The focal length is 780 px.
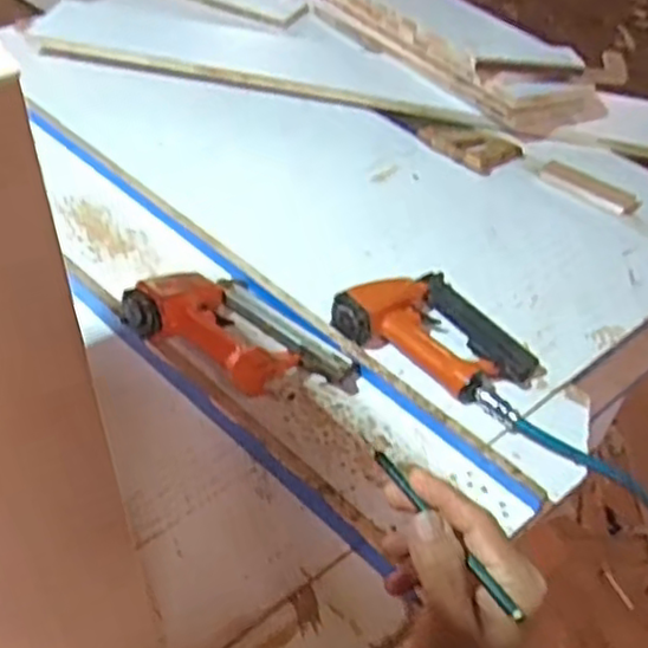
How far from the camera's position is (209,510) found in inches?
30.59

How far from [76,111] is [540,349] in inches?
31.15

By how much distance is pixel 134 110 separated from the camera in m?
1.257

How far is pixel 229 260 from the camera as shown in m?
1.012

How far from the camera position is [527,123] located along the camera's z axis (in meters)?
1.264

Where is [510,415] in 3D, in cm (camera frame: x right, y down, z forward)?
(20.5, 10.3, 86.2)

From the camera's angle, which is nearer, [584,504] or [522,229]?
[522,229]

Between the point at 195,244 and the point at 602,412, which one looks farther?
the point at 602,412

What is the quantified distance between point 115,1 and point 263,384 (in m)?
1.082

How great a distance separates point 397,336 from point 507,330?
0.141 m

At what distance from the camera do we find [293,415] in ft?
2.795

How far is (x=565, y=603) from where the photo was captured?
1550 mm

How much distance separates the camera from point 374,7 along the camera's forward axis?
4.827 feet

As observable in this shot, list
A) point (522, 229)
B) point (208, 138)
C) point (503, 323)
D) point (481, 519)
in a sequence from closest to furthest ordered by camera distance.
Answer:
point (481, 519)
point (503, 323)
point (522, 229)
point (208, 138)

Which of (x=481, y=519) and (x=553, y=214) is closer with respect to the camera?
(x=481, y=519)

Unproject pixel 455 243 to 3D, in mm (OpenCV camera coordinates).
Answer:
(183, -108, 1128)

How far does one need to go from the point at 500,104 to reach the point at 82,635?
103.3 cm

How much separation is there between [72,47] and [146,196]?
461 mm

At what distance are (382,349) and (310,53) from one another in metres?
0.804

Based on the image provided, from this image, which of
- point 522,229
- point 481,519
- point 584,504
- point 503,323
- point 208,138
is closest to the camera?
point 481,519

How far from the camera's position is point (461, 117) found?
1307 mm

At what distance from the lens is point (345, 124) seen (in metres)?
1.257

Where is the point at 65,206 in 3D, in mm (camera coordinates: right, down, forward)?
(-356, -157, 1105)
